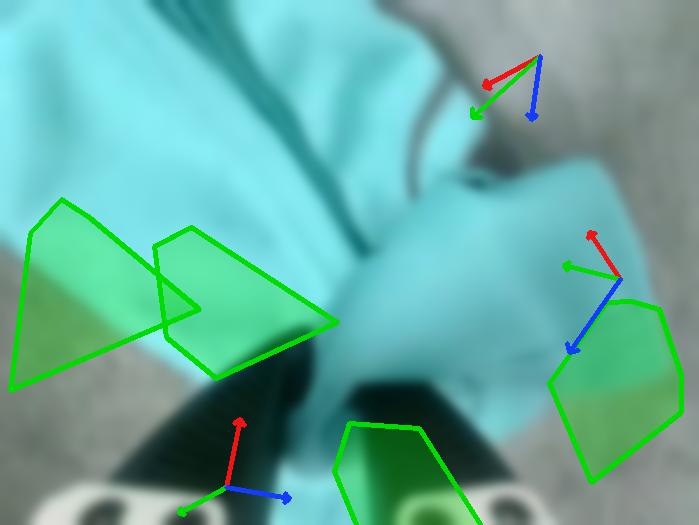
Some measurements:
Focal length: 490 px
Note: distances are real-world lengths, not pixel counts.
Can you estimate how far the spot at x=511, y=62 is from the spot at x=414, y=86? 29 millimetres
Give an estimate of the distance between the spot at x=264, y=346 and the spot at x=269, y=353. 3 millimetres
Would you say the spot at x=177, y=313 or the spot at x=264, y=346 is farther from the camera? the spot at x=177, y=313
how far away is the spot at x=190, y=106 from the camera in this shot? 138 millimetres
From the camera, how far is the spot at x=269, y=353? 116 millimetres
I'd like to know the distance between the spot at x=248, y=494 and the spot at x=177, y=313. 82 millimetres
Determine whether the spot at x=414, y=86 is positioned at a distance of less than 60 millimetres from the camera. no
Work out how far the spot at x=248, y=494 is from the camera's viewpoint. 80 millimetres
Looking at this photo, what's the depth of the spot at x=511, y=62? 139 millimetres
